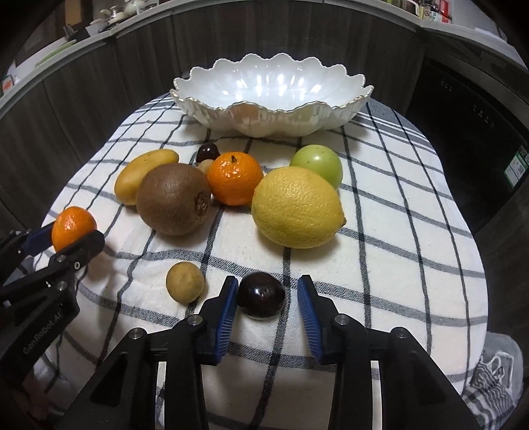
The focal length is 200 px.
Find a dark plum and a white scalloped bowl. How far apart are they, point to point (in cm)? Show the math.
Dark plum: pixel (261, 299), depth ~ 11.1 cm
White scalloped bowl: pixel (211, 112), depth ~ 17.5 cm
Gap across the image ~ 16.4 cm
Depth gap = 17.5 - 11.1 = 6.4 cm
Straight-line distance = sqrt(gap across the image**2 + depth gap**2) = sqrt(16.4**2 + 6.4**2) = 17.6 cm
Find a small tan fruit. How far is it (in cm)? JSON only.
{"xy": [185, 281], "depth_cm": 11.3}
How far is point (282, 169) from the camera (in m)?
0.129
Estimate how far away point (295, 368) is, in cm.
10.4
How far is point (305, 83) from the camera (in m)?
0.304
